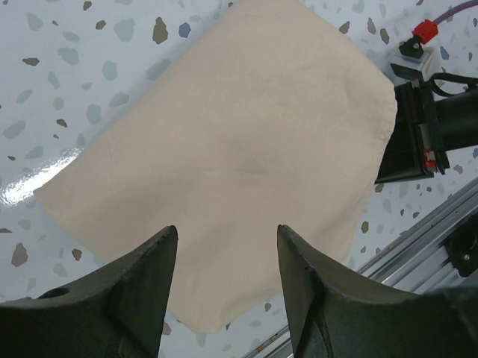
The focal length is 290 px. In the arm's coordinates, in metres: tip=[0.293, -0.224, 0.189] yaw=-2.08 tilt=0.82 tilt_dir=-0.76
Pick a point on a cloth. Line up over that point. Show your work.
Cloth: pixel (261, 132)
Spot straight below the gripper: (200, 202)
Gap right in the image: about 0.055 m
Gap up in the image: about 0.062 m
Image right, in the arm's axes = (cos(yaw), sin(yaw)) = (cos(-2.08), sin(-2.08)) = (-0.487, -0.873)
Image up, in the arm's axes = (-sin(yaw), cos(yaw)) = (0.873, -0.487)
Move = gap right * image right + gap up * image up = 0.055 * (-0.487, -0.873) + 0.062 * (0.873, -0.487) = (0.027, -0.078) m
New position = tip + move = (0.293, -0.224) + (0.027, -0.078) = (0.320, -0.302) m
Length of the move = sqrt(0.027^2 + (-0.078)^2) = 0.083 m
Lined up already (within 0.02 m)? 0.083 >= 0.02, so no
